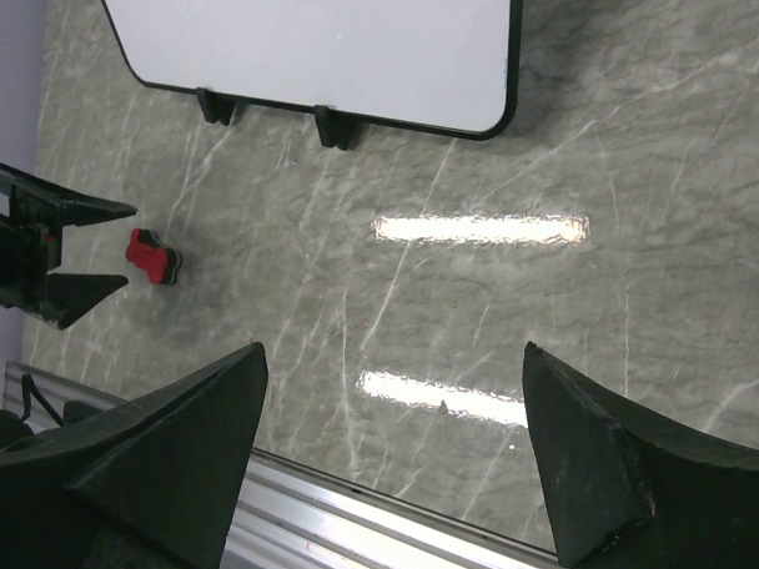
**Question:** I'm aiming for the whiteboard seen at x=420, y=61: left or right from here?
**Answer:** Right

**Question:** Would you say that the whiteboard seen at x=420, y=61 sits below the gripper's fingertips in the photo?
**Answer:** No

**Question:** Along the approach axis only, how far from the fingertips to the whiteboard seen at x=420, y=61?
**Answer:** 22.0cm

